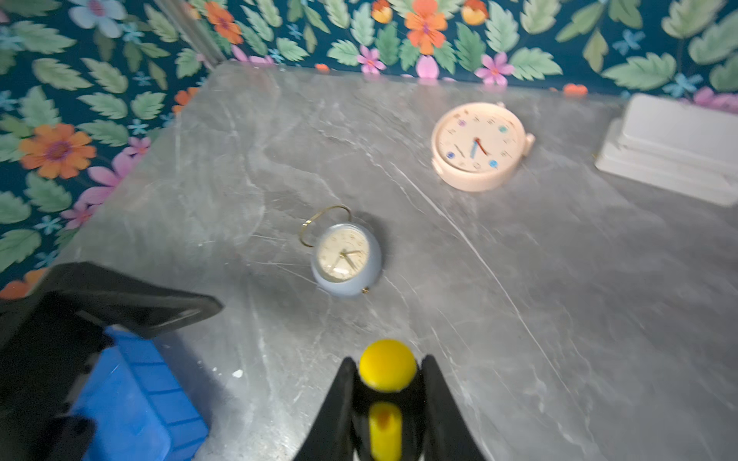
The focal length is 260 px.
Q1. Give me the range from the camera to the spot at (668,198).
[a] 0.306 metres
[b] 0.171 metres
A1. a

Q2. Could you estimate how far the spot at (298,104) is from the camera?
[a] 0.979 metres
[b] 1.829 metres
[c] 0.524 metres
A2. c

Q3. What depth would a depth sensor at the camera report for the spot at (586,54)?
[a] 0.357 metres
[b] 0.199 metres
[c] 0.111 metres
A3. a

Q4. what is distance between the spot at (632,136) and the spot at (586,54)
[a] 0.150 metres
[b] 1.053 metres
[c] 0.287 metres
[d] 0.550 metres
A4. a

Q5. What depth does the camera see the spot at (401,370) at?
[a] 0.032 metres
[b] 0.118 metres
[c] 0.076 metres
[d] 0.049 metres
A5. c

